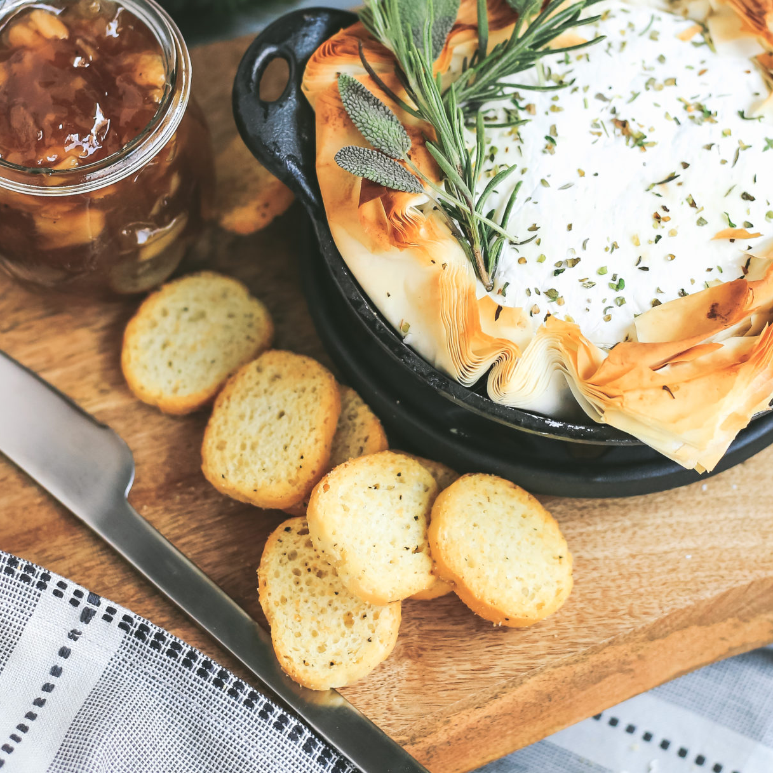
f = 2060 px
### What's the range from the camera to the toasted baguette slice @ [319, 614]? (Unit: inches) Format: JSON
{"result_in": 20.0}

### Find the distance between the glass jar of jam @ [77, 134] and the camera. (Unit: inches) Format: JSON
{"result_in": 19.8}

